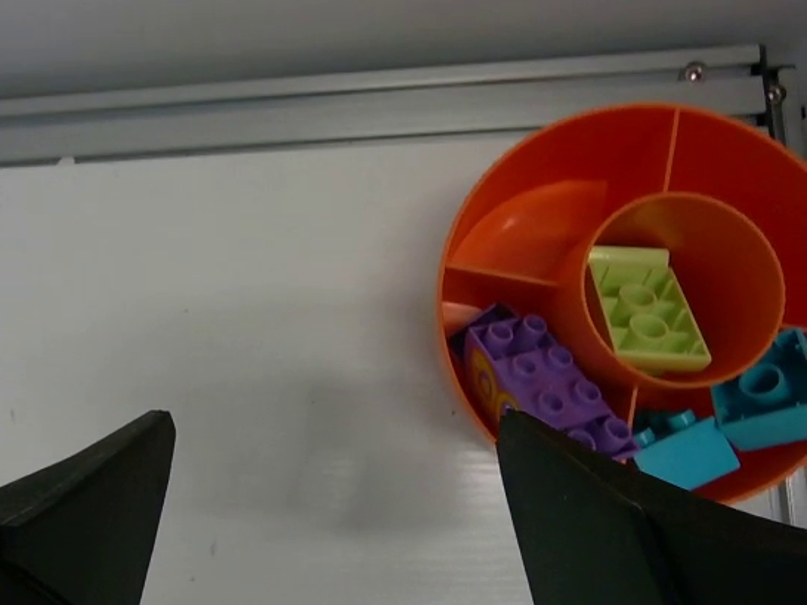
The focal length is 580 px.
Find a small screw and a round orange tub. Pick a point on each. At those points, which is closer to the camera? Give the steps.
Small screw: at (693, 73), depth ≈ 32.8 cm
Round orange tub: at (683, 181), depth ≈ 23.8 cm
Depths: 23.8 < 32.8
Answer: round orange tub
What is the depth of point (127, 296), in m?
0.319
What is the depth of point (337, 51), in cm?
33.0
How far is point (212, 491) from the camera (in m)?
0.303
